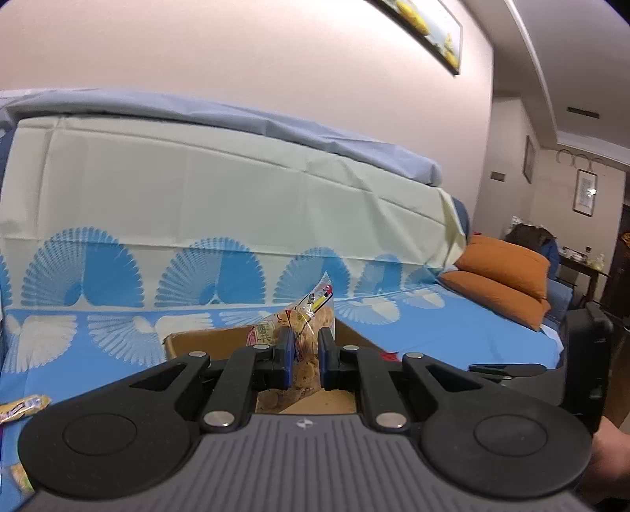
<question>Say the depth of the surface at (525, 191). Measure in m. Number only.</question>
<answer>2.940</answer>
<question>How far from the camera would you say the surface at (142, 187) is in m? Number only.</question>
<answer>0.501</answer>
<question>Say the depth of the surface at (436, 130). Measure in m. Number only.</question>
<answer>1.319</answer>
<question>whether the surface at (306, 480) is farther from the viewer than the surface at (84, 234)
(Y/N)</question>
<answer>N</answer>
